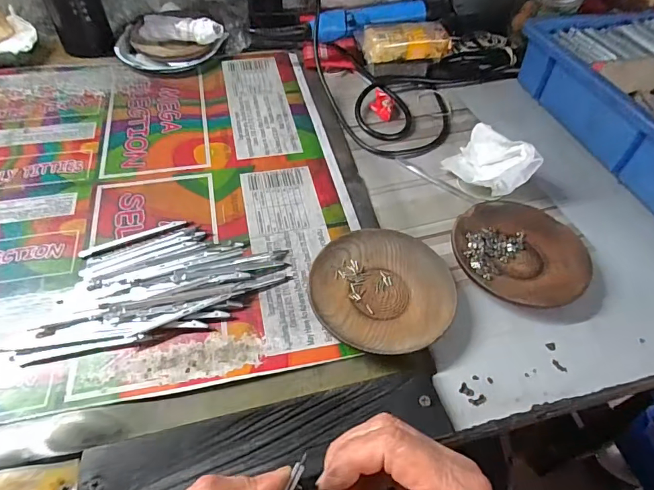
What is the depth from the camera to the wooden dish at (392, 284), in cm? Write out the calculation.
Edge pixels: (308, 292), (457, 292)
Real size across the view ≈ 12.2 cm
Apparent size = 457 - 308 = 149 px
Focal length ≈ 430 px
Distance from the camera = focal length × real size / apparent size = 430 × 12.2 / 149 = 35.2 cm
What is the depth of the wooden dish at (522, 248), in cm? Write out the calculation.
Edge pixels: (458, 216), (583, 293)
Real size across the view ≈ 13.2 cm
Apparent size = √((583 - 458)² + (293 - 216)²) = 147 px
Distance from the camera = focal length × real size / apparent size = 430 × 13.2 / 147 = 38.6 cm
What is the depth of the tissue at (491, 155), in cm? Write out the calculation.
Edge pixels: (441, 163), (542, 158)
Real size across the view ≈ 10.5 cm
Apparent size = √((542 - 441)² + (163 - 158)²) = 101 px
Distance from the camera = focal length × real size / apparent size = 430 × 10.5 / 101 = 44.7 cm
